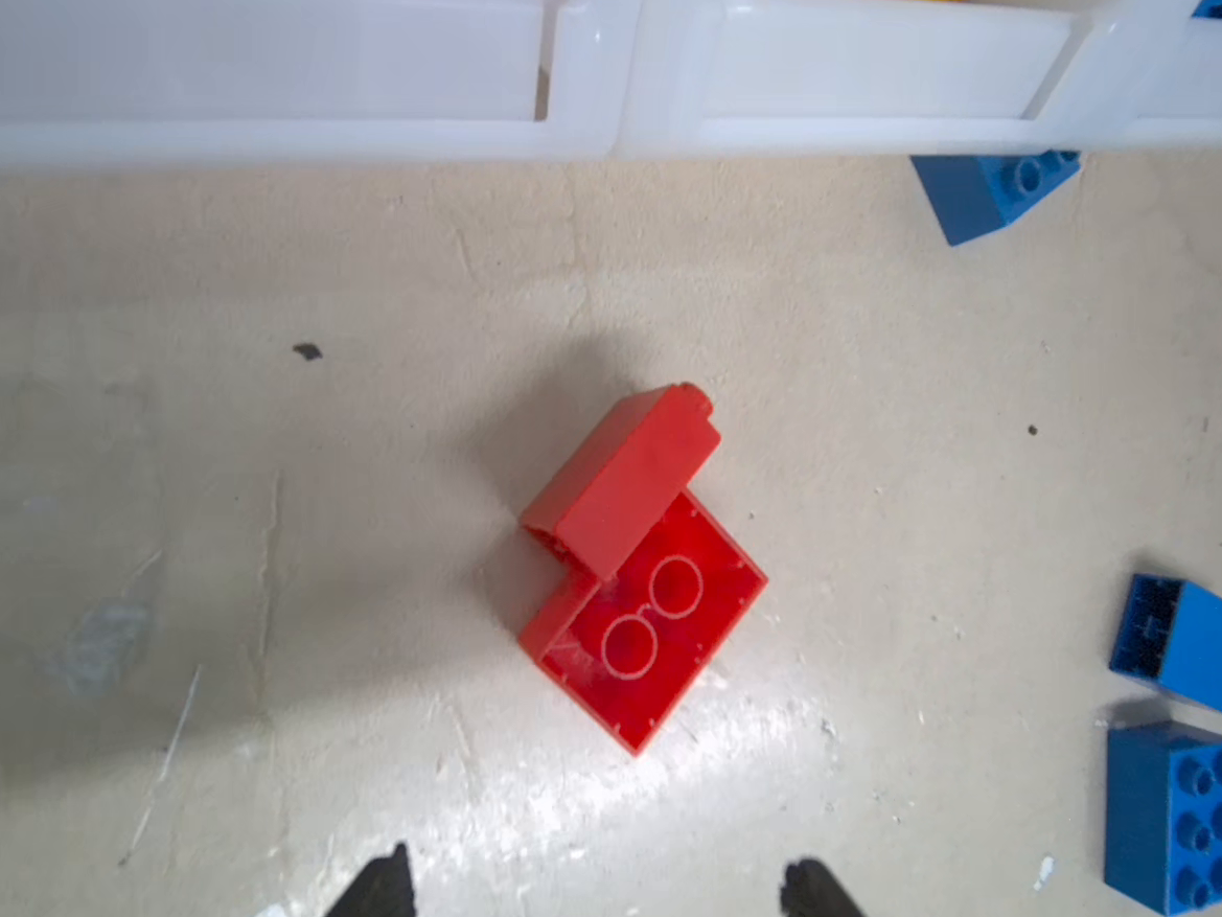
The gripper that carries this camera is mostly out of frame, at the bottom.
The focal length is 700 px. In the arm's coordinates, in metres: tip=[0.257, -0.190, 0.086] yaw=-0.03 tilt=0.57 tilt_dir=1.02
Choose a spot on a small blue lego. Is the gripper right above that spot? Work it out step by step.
Small blue lego: at (1175, 828)
Where the gripper would land: (500, 745)
Offset right in the picture ≈ 0.198 m
Offset up in the picture ≈ -0.036 m
Picture right, in the arm's axes = (cos(yaw), sin(yaw)) = (cos(-0.03), sin(-0.03)) = (1.000, -0.030)
Picture up, in the arm's axes = (-sin(yaw), cos(yaw)) = (0.030, 1.000)
Move = offset right × picture right + offset up × picture up = 0.198 × (1.000, -0.030) + (-0.036) × (0.030, 1.000) = (0.197, -0.042) m
Target = tip + move = (0.257, -0.190) + (0.197, -0.042) = (0.454, -0.232) m
Length of the move = √(0.197² + (-0.042)²) = 0.201 m
Lined up (within 0.02 m)? 0.201 ≥ 0.02, so no
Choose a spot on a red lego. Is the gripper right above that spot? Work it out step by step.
Red lego: at (660, 589)
Where the gripper would land: (500, 745)
Offset right in the picture ≈ 0.031 m
Offset up in the picture ≈ 0.035 m
Picture right, in the arm's axes = (cos(yaw), sin(yaw)) = (cos(-0.03), sin(-0.03)) = (1.000, -0.030)
Picture up, in the arm's axes = (-sin(yaw), cos(yaw)) = (0.030, 1.000)
Move = offset right × picture right + offset up × picture up = 0.031 × (1.000, -0.030) + 0.035 × (0.030, 1.000) = (0.032, 0.034) m
Target = tip + move = (0.257, -0.190) + (0.032, 0.034) = (0.289, -0.156) m
Length of the move = √(0.032² + 0.034²) = 0.047 m
Lined up (within 0.02 m)? 0.047 ≥ 0.02, so no
